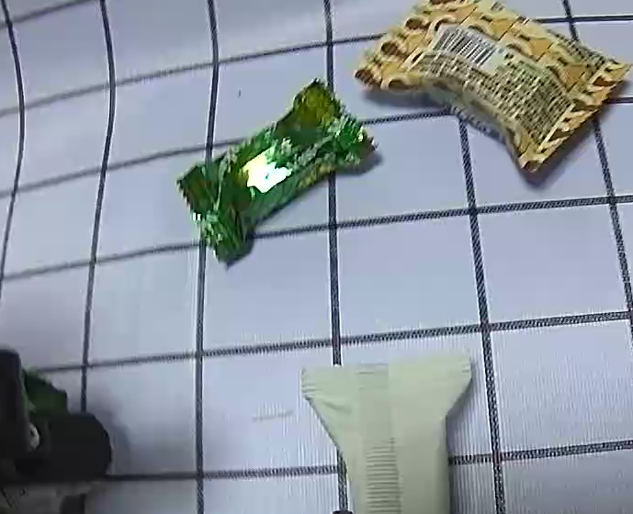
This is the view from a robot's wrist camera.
Operator: From the camera's point of view, which is nearer: the surface at (251, 104) or the surface at (285, 394)?
Options: the surface at (251, 104) | the surface at (285, 394)
Robot: the surface at (285, 394)
Operator: The surface at (306, 368) to the surface at (543, 356), how far?
Options: 0.036 m | 0.066 m
Robot: 0.066 m
Operator: Identify whichever of the surface at (306, 368) and the surface at (84, 244) lies farther from the camera.
Options: the surface at (84, 244) | the surface at (306, 368)
Robot: the surface at (84, 244)
Operator: Depth check: which is nearer the camera, the surface at (610, 378) or the surface at (259, 292)?
Options: the surface at (610, 378) | the surface at (259, 292)
Robot: the surface at (610, 378)
Operator: Can you tell how far the surface at (543, 356) is from the camera?
Options: 0.176 m | 0.352 m | 0.249 m
Robot: 0.176 m
Operator: need distance the surface at (610, 378) to the surface at (259, 292)
Options: 0.147 m | 0.104 m | 0.073 m | 0.052 m
Robot: 0.104 m
